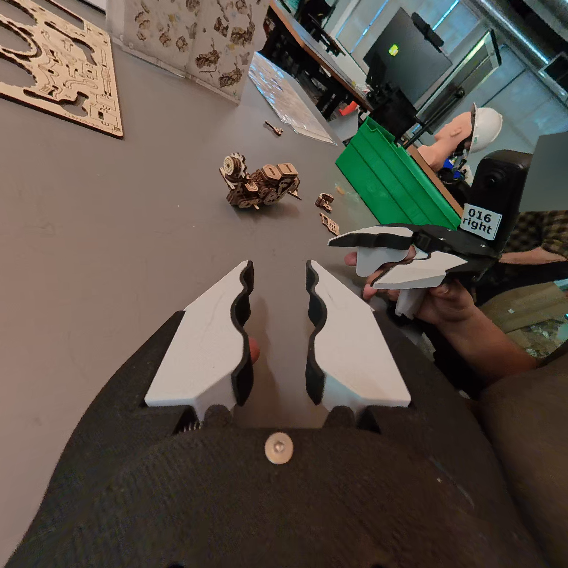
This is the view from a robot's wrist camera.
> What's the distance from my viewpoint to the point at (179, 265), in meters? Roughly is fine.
About 0.17 m from the camera.
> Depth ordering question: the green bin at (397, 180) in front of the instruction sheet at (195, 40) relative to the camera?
nope
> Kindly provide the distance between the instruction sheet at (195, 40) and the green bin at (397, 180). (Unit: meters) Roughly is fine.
Around 0.39 m, point to point.
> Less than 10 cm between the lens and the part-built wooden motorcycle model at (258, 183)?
nope
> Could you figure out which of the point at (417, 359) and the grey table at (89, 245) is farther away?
The farther one is the grey table at (89, 245).
